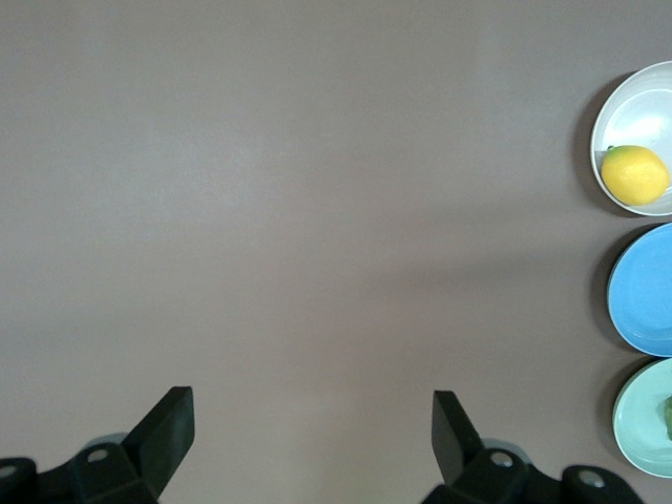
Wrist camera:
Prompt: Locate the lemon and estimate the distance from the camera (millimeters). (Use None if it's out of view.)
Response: (633, 174), 530mm

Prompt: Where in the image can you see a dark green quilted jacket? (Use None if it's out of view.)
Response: None

